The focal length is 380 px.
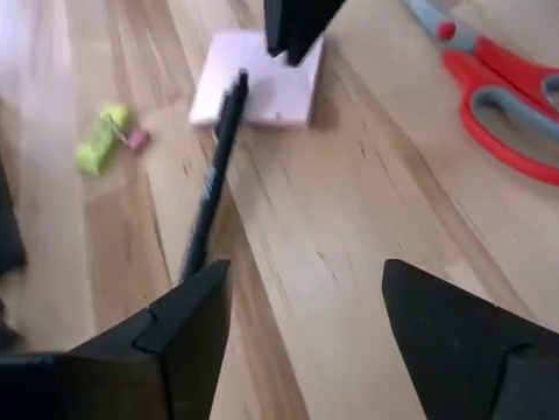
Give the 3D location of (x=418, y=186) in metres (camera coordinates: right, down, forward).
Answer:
(0.069, -0.012, 0.188)

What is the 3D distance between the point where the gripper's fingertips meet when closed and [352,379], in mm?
71

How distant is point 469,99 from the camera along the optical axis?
191 millimetres

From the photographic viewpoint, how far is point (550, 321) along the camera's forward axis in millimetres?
150

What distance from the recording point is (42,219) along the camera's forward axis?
230 millimetres

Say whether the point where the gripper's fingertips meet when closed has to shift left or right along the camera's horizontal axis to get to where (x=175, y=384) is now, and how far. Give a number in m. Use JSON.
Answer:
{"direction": "left", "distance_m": 0.027}

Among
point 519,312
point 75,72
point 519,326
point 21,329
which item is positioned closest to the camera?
point 519,326

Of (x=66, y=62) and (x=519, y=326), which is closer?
(x=519, y=326)

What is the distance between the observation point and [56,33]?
1.051 feet

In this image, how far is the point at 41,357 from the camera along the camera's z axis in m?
0.04

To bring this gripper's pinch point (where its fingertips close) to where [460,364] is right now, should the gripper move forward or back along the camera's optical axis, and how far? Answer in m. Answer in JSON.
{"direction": "back", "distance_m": 0.040}

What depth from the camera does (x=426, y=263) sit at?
17.0 cm

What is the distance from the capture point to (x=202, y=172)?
0.723ft

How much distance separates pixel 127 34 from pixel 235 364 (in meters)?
0.26

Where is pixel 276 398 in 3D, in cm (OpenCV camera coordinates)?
(-0.1, 8.0, 15.8)

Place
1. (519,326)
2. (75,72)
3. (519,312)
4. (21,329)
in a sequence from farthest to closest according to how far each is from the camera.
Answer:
(75,72), (21,329), (519,312), (519,326)

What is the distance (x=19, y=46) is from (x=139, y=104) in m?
0.16

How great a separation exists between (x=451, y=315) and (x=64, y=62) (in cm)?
33.5

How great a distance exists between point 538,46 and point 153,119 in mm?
233

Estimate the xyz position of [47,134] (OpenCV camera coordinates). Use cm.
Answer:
(-16.4, -5.3, 26.5)

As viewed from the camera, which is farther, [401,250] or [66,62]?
[66,62]

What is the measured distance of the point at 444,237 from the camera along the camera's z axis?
0.17m

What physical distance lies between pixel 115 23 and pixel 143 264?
0.22m

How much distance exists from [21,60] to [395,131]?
0.31m

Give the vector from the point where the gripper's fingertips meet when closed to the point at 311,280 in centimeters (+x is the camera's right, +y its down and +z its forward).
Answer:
(0.5, 1.3, 6.9)

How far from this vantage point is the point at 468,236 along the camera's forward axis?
171 millimetres

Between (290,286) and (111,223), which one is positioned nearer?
(290,286)
